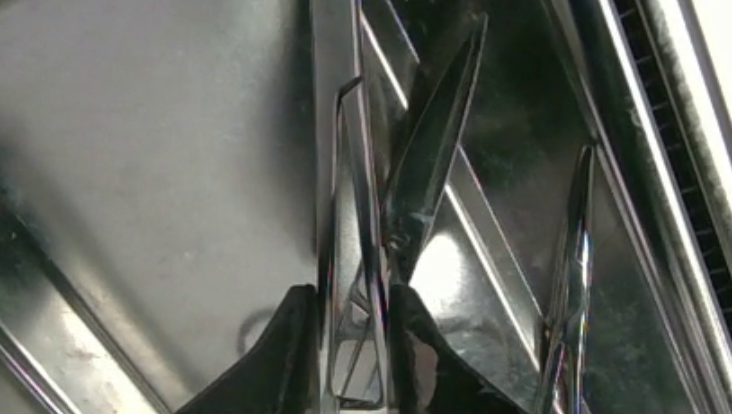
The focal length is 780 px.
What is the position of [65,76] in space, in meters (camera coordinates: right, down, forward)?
(-0.057, -0.025, 0.147)

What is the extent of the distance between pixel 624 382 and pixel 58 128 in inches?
5.17

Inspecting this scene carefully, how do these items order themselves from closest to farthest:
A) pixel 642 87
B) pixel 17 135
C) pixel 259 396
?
pixel 259 396, pixel 642 87, pixel 17 135

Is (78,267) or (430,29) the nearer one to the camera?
(430,29)

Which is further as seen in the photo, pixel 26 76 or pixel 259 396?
pixel 26 76

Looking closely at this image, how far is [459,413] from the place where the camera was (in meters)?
0.085

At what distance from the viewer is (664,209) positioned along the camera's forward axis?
0.478ft

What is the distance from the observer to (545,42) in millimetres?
135

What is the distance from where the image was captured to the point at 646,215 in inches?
5.80

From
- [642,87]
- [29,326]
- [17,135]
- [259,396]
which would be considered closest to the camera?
[259,396]

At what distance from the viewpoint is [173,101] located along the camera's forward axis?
5.80 inches

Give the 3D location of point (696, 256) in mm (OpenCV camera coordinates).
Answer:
(64, 10, 149)

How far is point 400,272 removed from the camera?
145 millimetres

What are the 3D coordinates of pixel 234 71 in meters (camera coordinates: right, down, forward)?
(-0.024, -0.025, 0.143)

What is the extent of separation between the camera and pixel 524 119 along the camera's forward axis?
0.468ft

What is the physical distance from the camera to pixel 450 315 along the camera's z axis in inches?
6.53

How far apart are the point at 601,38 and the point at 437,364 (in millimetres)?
65

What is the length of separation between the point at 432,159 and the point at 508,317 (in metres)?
0.043

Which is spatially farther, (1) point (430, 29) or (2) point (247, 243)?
(2) point (247, 243)

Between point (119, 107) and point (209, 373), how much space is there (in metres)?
0.067

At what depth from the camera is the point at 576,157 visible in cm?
14.6

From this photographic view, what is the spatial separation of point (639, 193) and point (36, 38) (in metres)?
0.116
